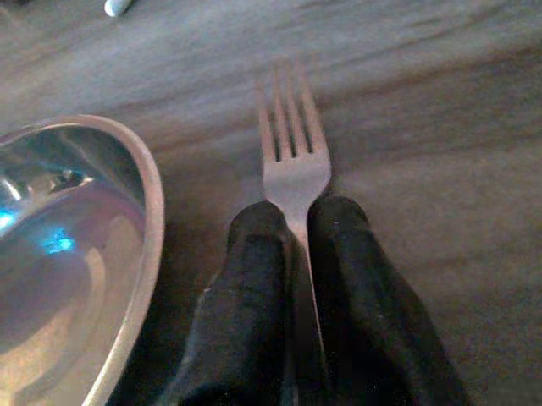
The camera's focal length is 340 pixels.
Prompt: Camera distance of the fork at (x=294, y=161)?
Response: The camera's distance to the fork at (x=294, y=161) comes out to 13 centimetres.

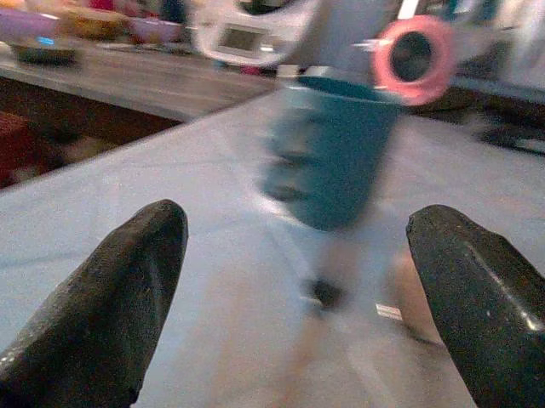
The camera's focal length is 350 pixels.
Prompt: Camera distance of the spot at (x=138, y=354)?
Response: The camera's distance to the spot at (x=138, y=354) comes out to 7 centimetres.

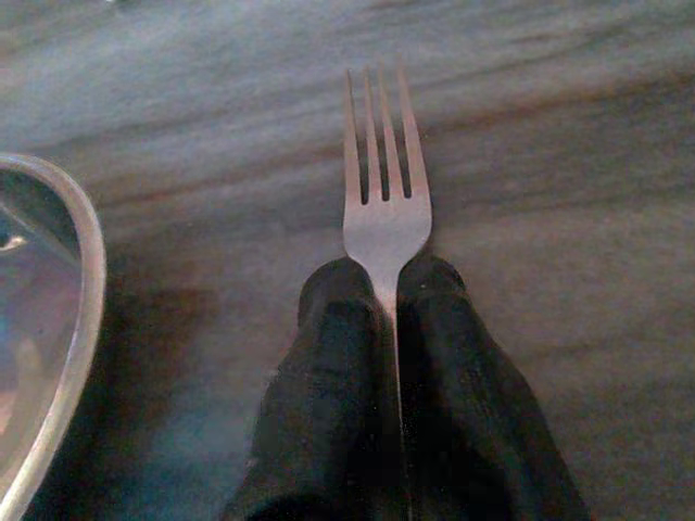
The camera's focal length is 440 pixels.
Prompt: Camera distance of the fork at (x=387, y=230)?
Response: The camera's distance to the fork at (x=387, y=230) comes out to 11 centimetres.

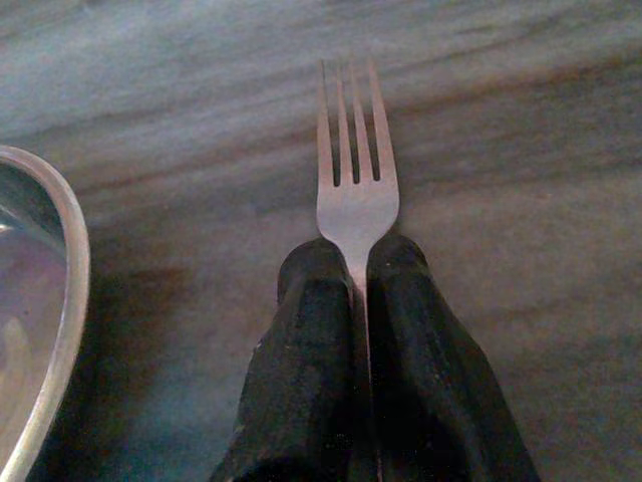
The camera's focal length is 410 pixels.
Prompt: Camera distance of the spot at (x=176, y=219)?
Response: The camera's distance to the spot at (x=176, y=219) comes out to 13 centimetres.

